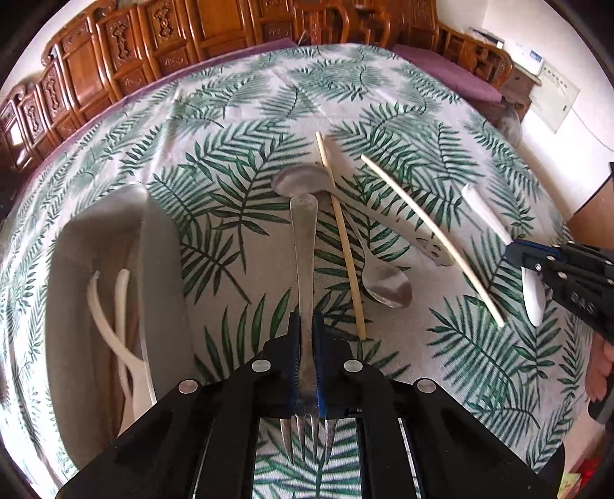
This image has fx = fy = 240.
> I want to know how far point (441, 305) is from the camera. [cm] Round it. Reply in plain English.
The camera is separated from point (441, 305) by 15 cm.
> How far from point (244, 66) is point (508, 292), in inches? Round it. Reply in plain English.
Point (244, 66) lies at a distance from point (508, 292) of about 21 in.
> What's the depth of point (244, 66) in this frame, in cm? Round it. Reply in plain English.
Seen from the camera, point (244, 66) lies at a depth of 33 cm.
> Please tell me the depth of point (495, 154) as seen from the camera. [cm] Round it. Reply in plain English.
Measured from the camera, point (495, 154) is 22 cm away.
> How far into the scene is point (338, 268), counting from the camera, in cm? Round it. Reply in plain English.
From the viewpoint of this photo, point (338, 268) is 16 cm away.
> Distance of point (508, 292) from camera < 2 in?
no
